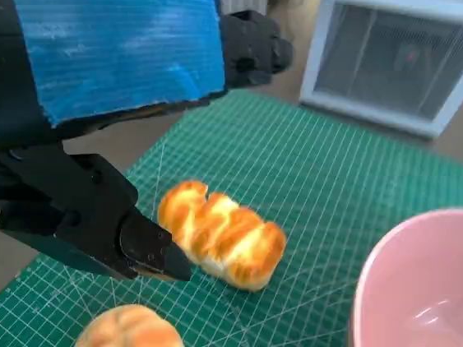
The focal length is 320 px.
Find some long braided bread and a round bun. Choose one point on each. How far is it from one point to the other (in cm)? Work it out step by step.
Long braided bread: at (221, 234), depth ~ 26.2 cm
Round bun: at (127, 329), depth ~ 19.8 cm
Difference in the image plane ~ 7.1 cm
Depth difference = 26.2 - 19.8 = 6.4 cm
Total distance = sqrt(difference in the image plane**2 + depth difference**2) = sqrt(7.1**2 + 6.4**2) = 9.6 cm
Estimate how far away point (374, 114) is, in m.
1.468
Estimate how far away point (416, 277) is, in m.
0.229
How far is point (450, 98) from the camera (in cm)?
128.4
